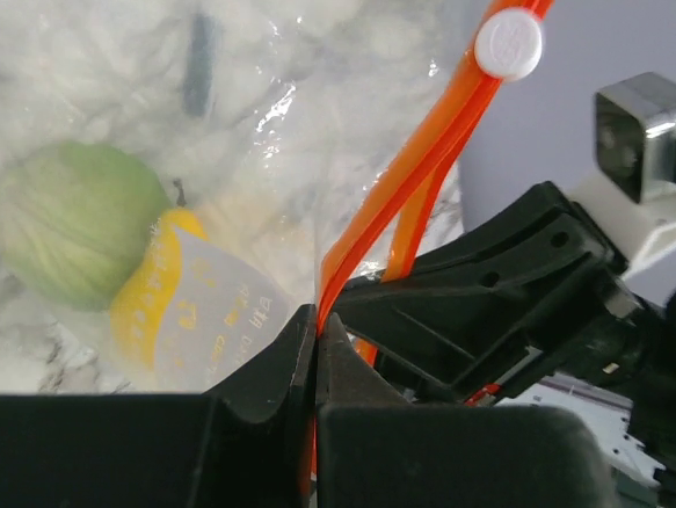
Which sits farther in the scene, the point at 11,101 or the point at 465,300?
the point at 11,101

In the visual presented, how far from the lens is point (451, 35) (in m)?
0.669

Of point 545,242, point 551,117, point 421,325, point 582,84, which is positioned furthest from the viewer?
point 551,117

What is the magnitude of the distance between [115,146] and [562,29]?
56.8 cm

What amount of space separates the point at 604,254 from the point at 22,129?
33.1 cm

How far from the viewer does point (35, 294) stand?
29.9 cm

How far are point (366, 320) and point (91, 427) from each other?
193 mm

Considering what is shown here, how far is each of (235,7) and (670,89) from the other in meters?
0.331

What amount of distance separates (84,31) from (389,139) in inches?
14.54

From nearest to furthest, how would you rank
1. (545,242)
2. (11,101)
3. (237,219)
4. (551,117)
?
(545,242) → (11,101) → (237,219) → (551,117)

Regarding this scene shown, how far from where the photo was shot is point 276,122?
43.8cm

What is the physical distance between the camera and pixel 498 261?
0.670ft

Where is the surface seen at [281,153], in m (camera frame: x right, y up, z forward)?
(-0.056, 0.099, 0.450)

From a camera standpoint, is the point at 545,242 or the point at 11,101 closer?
the point at 545,242

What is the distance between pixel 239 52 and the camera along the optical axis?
39.5 cm

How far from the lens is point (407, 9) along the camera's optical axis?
0.574 metres

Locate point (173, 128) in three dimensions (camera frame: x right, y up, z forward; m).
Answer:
(-0.130, 0.099, 0.359)

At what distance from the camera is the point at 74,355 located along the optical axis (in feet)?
1.067

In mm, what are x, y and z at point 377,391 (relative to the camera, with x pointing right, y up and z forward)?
(7, -25, 81)

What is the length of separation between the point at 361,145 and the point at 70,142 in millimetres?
322

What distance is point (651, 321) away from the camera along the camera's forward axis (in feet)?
0.752

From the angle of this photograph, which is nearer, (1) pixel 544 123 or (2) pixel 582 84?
(2) pixel 582 84

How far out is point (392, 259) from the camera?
0.207 m
